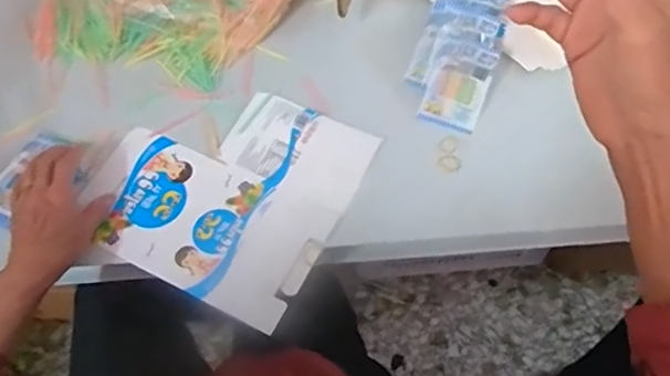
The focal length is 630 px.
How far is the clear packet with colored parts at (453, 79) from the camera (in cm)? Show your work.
Edges: (472, 42), (444, 126)
True span ≈ 9.9 cm
Apparent span = √((472 - 444)² + (126 - 42)²) = 89 px
Depth = focal length · true span / apparent span = 630 · 9.9 / 89 = 70.1 cm
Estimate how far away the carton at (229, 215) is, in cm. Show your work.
Edges: (126, 134), (327, 237)
True span ≈ 23.8 cm
Apparent span = √((327 - 126)² + (237 - 134)²) = 226 px
Depth = focal length · true span / apparent span = 630 · 23.8 / 226 = 66.3 cm
